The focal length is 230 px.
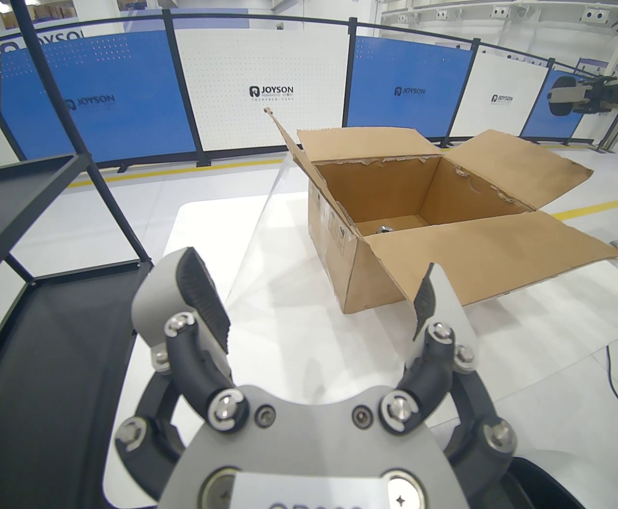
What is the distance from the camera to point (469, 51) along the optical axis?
7.456 feet

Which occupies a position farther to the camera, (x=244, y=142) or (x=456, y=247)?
(x=244, y=142)

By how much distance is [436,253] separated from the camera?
0.780ft

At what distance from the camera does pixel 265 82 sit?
6.644ft

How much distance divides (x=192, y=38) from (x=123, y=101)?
2.530 feet

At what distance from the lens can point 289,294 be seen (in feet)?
1.32

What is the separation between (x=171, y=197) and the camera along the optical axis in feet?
6.10

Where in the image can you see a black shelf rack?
(58,366)

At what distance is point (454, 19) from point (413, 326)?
399.9 centimetres

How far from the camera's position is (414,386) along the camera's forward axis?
67 mm

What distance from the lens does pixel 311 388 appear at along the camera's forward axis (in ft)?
0.96

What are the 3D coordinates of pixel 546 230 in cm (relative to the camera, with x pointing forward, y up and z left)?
(27.9, 3.2, -30.0)

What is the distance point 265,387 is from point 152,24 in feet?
8.35

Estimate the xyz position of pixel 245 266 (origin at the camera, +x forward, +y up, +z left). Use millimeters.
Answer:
(451, -22, 132)

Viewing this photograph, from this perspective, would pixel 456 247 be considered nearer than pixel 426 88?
Yes

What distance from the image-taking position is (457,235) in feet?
0.86

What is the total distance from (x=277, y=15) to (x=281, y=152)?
1110 mm

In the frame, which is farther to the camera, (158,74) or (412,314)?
(158,74)
